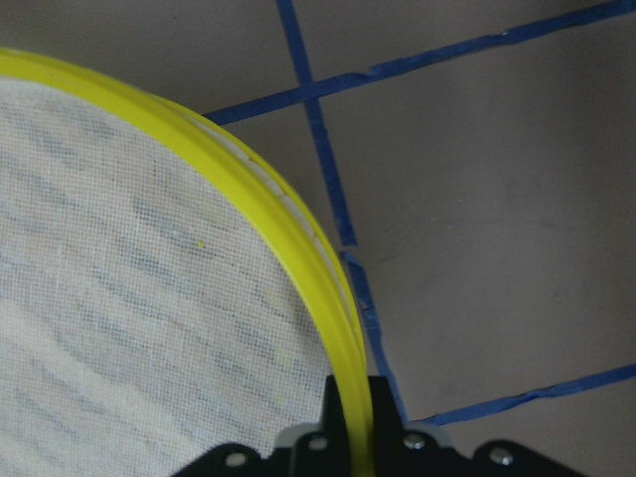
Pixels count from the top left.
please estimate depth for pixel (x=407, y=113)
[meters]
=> around 0.297 m
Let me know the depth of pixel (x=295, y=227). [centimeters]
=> around 12.9 cm
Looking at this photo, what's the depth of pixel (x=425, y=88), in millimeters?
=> around 295 mm
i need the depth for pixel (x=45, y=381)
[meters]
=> around 0.185 m
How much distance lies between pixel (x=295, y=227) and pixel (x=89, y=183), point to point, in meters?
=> around 0.088 m
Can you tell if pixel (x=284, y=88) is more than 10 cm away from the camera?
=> yes
